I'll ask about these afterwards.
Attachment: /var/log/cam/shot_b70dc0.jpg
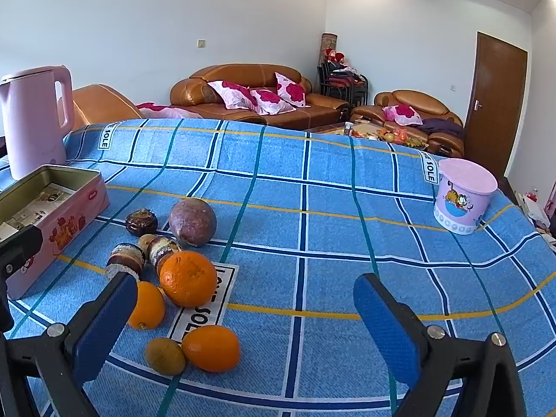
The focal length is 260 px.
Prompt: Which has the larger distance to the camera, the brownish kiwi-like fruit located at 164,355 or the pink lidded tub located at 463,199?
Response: The pink lidded tub

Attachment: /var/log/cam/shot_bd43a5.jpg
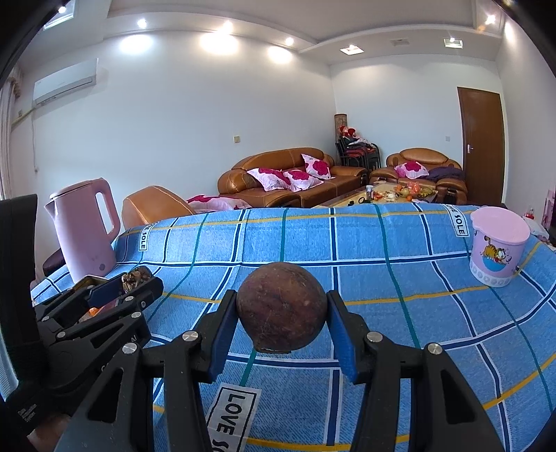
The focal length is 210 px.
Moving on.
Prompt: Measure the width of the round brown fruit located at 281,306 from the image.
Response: 4.4 cm

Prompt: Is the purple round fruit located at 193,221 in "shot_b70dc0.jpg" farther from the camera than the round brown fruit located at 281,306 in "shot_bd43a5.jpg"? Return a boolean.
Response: True

